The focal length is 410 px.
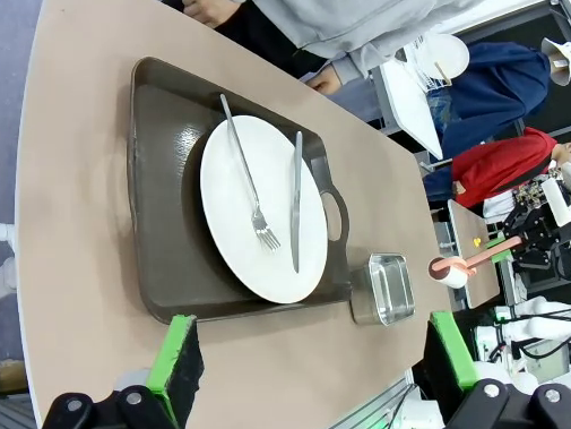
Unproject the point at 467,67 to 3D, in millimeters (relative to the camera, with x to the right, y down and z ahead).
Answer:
(899, -733, 1815)

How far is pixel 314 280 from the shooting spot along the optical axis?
0.581 m

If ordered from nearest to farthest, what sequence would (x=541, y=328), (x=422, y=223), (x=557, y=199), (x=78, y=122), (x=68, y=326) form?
(x=68, y=326)
(x=78, y=122)
(x=557, y=199)
(x=422, y=223)
(x=541, y=328)

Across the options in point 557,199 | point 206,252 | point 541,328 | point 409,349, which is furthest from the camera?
point 541,328

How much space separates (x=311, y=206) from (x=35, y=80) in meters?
0.425

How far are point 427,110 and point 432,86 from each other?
0.202 metres

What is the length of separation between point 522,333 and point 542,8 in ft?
14.945

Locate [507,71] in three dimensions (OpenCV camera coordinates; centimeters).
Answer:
(107.5, -69.8, 171.9)

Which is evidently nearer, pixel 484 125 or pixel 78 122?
pixel 78 122

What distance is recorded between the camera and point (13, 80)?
42.93 inches

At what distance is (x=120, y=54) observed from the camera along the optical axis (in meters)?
0.418

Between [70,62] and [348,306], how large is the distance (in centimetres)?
54.9

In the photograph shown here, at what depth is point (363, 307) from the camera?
0.664m

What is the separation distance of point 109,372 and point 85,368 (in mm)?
24

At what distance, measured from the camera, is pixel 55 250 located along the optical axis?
12.30 inches

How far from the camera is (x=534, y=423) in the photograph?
0.277 ft

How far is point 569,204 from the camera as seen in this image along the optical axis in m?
0.530

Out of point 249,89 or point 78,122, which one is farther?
point 249,89

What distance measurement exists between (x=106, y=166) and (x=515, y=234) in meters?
0.639

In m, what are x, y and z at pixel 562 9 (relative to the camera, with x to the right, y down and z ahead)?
(3.578, -2.682, 4.004)

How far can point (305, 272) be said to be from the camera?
57.4 centimetres

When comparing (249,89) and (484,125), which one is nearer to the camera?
(249,89)

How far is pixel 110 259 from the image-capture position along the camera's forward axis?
35.5 cm
